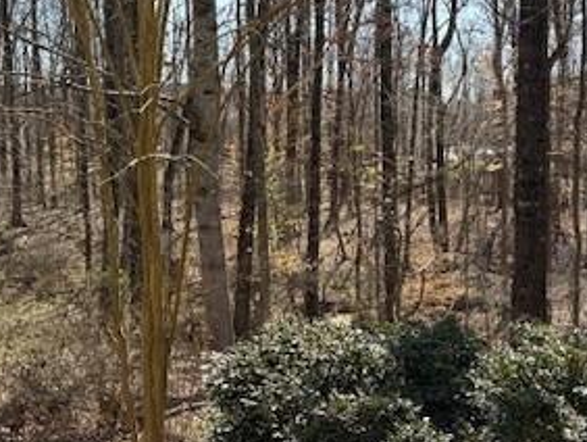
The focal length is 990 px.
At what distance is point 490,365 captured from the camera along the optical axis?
3.52m

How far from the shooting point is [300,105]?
17.7 m

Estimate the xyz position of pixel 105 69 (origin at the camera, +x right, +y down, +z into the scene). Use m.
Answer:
(-0.85, -0.68, 4.44)

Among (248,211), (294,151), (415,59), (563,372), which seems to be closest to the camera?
(563,372)

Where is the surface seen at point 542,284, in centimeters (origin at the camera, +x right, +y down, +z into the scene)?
(188, 48, 752)

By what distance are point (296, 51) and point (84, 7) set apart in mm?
11419

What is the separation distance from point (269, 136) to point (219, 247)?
32.9 feet

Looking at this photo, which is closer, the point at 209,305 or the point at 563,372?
the point at 563,372

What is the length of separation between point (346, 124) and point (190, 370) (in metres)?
12.6

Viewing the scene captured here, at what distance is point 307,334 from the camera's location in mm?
4523

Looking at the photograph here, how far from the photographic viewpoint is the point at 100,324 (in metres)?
6.09

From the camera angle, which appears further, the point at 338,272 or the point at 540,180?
the point at 338,272

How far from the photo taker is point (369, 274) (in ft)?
57.9

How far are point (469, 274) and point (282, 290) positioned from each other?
162 inches

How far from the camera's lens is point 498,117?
19170 mm

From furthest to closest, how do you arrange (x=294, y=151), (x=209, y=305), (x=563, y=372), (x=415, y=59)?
1. (x=415, y=59)
2. (x=294, y=151)
3. (x=209, y=305)
4. (x=563, y=372)

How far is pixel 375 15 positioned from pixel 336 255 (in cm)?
553

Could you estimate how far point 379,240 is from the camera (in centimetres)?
1632

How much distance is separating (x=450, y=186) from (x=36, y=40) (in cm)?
2048

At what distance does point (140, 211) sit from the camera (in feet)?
14.0

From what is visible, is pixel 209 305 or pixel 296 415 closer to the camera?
pixel 296 415

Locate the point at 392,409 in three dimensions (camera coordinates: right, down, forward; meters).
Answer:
(0.36, 0.69, 3.64)

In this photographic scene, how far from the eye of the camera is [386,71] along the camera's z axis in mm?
16028
